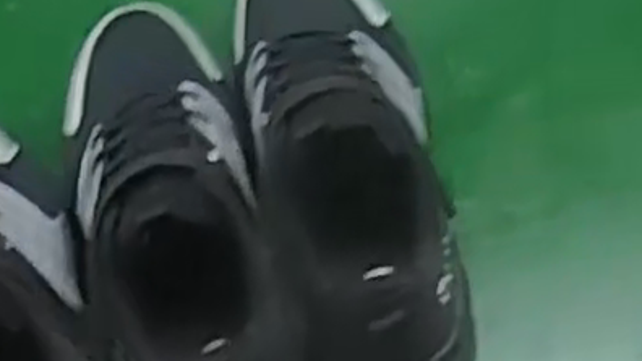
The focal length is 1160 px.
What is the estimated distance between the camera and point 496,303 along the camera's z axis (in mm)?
602

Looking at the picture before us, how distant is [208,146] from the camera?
56.0 centimetres

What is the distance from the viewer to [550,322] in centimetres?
59.5

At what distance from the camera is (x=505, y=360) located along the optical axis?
1.929ft

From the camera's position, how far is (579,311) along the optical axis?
0.60 meters

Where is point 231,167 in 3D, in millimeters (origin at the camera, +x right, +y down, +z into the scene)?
(-45, -6, 581)

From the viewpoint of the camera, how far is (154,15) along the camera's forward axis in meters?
0.65

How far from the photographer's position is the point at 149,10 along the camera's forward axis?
2.132 feet

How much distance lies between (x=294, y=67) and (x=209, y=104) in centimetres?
4.8

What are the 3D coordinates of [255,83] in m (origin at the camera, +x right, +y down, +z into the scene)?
(-0.033, -0.049, 0.588)

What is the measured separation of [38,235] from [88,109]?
8.3 centimetres

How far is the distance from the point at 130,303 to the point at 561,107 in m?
0.29

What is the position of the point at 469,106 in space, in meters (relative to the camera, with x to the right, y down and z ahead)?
(0.087, -0.044, 0.681)

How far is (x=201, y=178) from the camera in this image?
53.0 centimetres

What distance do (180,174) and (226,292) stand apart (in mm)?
58

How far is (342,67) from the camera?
0.59 meters

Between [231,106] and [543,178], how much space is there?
6.97 inches
